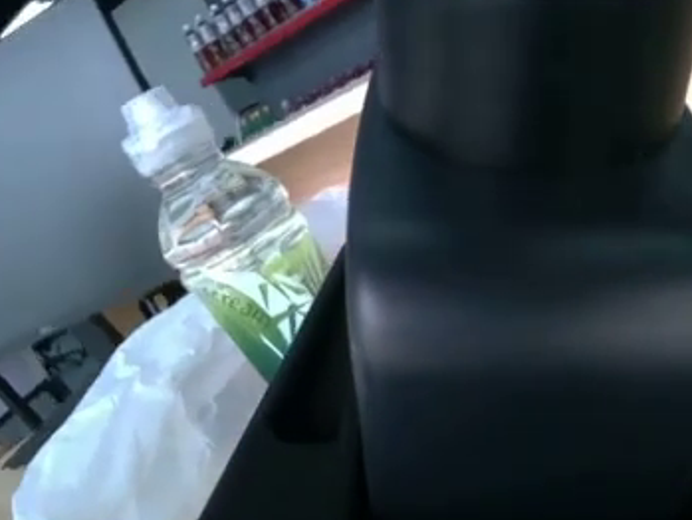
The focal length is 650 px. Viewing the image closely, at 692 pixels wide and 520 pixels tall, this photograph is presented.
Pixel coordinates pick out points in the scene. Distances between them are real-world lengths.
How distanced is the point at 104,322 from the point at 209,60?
174.3 centimetres

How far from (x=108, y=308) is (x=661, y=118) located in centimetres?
86.0

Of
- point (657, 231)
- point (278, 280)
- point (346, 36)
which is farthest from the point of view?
point (346, 36)

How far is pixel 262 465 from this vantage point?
0.254 ft

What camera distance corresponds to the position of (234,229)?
0.955ft

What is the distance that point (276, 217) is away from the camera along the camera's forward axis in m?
0.312

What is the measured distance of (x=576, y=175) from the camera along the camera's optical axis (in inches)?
2.31

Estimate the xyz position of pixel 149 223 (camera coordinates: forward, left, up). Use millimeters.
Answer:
(727, 203, 38)

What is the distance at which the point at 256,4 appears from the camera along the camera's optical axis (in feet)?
7.166

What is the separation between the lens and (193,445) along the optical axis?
1.115 feet

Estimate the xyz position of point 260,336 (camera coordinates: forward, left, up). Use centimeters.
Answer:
(30.9, 3.8, -3.5)

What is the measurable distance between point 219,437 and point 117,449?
2.09 inches

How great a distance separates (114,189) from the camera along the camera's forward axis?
0.731 metres

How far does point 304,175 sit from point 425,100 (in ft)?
2.352

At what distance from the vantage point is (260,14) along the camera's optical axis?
219.1cm

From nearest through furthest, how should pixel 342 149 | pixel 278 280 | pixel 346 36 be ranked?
pixel 278 280
pixel 342 149
pixel 346 36

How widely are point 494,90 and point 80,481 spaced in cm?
29.3

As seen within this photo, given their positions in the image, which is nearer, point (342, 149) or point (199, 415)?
point (199, 415)

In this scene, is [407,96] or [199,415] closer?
[407,96]

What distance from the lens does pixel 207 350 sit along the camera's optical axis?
355mm

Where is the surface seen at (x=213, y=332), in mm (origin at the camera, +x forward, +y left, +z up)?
(359, 68, -39)

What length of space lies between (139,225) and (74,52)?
0.594ft
